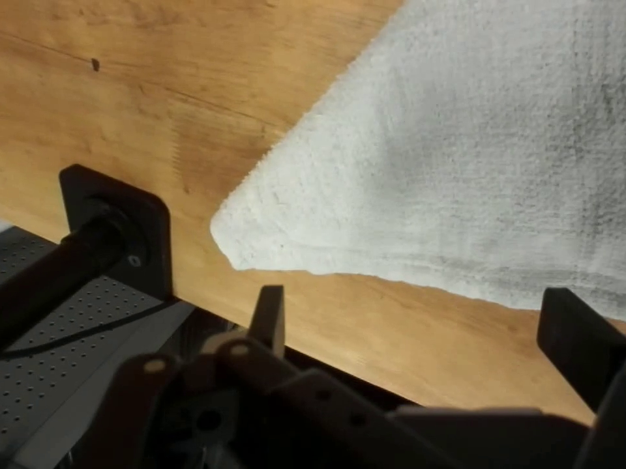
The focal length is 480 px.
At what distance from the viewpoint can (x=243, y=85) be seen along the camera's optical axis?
216 millimetres

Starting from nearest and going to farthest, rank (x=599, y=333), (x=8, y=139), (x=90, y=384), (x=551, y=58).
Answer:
(x=599, y=333), (x=551, y=58), (x=8, y=139), (x=90, y=384)

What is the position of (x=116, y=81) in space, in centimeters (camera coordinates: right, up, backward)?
(-9.8, 7.7, -24.3)

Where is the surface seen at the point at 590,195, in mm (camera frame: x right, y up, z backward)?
(105, 15, -179)

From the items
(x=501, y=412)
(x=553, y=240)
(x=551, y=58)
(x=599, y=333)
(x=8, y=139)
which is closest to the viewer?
(x=501, y=412)

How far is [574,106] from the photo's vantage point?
16.6cm

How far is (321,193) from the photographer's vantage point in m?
0.220

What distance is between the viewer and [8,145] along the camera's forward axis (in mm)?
302

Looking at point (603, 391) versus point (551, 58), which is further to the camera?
point (551, 58)

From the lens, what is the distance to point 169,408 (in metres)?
0.102

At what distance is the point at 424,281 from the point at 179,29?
0.533 feet

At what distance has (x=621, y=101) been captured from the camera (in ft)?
0.524

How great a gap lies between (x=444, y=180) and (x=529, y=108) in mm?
42

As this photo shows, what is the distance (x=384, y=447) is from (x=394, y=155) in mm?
141

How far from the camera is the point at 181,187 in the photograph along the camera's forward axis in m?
0.266

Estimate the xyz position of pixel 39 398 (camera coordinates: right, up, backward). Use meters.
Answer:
(-0.493, -0.296, -0.873)

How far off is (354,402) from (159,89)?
0.196 m

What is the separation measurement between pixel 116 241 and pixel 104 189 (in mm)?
31

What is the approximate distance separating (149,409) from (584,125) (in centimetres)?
16.5

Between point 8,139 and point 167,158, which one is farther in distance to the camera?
point 8,139

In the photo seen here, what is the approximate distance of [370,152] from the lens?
0.654 feet

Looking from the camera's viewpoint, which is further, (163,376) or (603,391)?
(603,391)

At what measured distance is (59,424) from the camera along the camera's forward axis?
2.789ft
